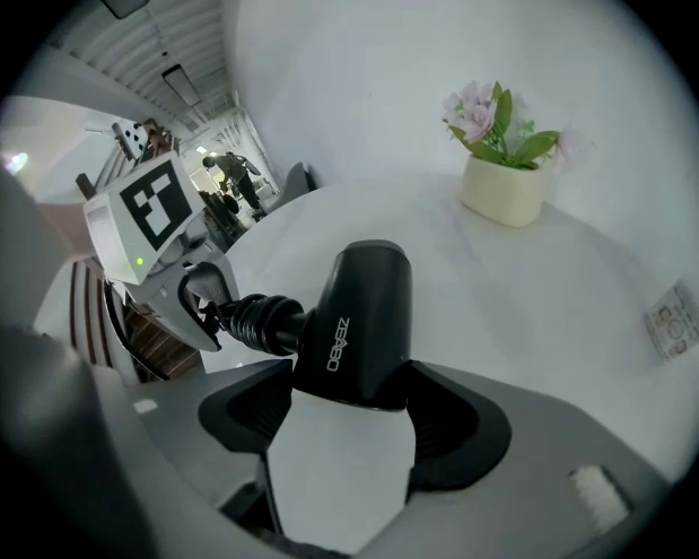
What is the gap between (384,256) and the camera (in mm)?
113

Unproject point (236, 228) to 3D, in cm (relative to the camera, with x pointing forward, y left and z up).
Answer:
(290.3, 222.1, 99.0)

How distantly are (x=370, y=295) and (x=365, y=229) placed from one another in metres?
0.194

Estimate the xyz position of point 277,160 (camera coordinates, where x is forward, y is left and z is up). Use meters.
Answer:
(1.777, 0.912, 1.488)

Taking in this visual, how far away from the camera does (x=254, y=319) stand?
124mm

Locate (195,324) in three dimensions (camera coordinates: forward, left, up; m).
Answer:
(0.137, 0.158, -0.047)

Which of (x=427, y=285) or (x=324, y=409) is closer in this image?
(x=324, y=409)

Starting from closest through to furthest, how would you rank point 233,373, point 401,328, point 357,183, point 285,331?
point 233,373, point 401,328, point 285,331, point 357,183

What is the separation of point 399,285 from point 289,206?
47.0cm

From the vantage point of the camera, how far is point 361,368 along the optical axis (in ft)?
0.283

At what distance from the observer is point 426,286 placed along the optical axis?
0.174 metres

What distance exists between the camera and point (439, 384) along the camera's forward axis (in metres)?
0.067

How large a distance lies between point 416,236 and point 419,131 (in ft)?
0.994

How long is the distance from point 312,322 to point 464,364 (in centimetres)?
12.6

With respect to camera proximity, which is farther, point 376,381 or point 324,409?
point 324,409

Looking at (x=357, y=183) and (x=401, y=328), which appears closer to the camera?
(x=401, y=328)

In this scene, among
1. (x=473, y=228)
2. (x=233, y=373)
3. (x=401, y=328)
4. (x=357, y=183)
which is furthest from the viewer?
(x=357, y=183)

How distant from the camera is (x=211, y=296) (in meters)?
0.172

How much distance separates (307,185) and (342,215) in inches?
40.25

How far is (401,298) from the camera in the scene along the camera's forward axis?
10.6 centimetres

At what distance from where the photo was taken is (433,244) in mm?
208

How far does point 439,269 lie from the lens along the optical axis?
181mm

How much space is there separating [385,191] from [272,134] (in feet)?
5.839
